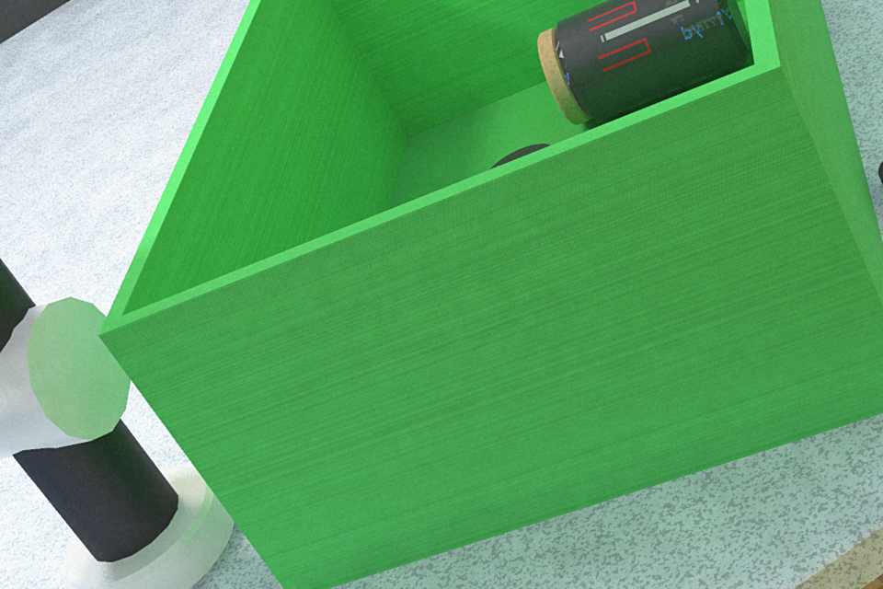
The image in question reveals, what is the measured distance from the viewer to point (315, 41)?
1.36 metres

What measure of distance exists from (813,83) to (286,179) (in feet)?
1.38

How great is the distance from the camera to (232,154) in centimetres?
112.7

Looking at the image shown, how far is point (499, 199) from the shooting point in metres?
0.84

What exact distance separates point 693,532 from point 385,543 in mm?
194

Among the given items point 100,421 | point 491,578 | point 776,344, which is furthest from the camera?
point 100,421

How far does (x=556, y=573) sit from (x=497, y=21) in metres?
0.64

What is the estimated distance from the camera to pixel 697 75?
4.186 ft

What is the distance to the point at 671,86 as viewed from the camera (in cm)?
128.5

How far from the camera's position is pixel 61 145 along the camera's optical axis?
1976mm

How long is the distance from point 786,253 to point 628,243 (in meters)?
0.08

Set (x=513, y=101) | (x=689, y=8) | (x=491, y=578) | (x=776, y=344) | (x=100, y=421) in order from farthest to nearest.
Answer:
(x=513, y=101) > (x=689, y=8) > (x=100, y=421) > (x=491, y=578) > (x=776, y=344)

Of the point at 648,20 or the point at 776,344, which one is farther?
the point at 648,20

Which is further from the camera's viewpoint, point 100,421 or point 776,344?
point 100,421

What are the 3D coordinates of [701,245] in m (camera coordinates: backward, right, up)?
(-0.841, 0.135, 0.025)

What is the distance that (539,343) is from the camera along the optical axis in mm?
885

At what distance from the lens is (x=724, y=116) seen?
799 millimetres

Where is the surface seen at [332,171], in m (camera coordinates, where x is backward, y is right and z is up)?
(-1.291, -0.087, 0.098)

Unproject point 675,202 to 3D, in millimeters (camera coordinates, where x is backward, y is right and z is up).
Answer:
(-828, 119, 47)

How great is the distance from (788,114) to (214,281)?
12.62 inches

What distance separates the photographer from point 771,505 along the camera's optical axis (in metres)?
0.88

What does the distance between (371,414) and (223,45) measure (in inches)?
45.31

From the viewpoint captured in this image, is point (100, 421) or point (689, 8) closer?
point (100, 421)
